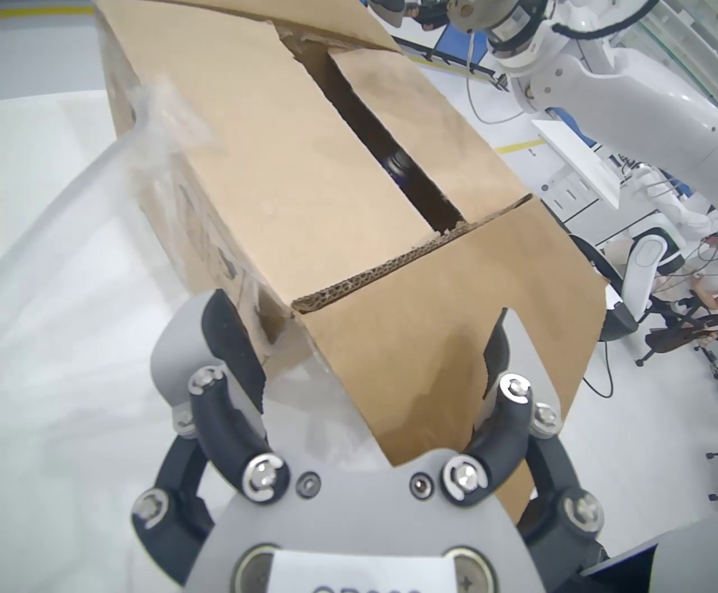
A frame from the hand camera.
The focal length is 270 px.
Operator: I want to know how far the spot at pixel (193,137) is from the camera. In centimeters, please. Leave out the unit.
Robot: 11.5
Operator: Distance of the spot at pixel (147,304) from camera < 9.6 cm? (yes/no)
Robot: No.
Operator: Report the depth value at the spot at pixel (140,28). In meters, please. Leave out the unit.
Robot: 0.129
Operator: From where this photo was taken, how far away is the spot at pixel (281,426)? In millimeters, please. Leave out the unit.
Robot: 223
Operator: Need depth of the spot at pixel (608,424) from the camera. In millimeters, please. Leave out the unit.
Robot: 1563
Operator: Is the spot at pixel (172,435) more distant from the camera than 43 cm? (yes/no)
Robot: No.
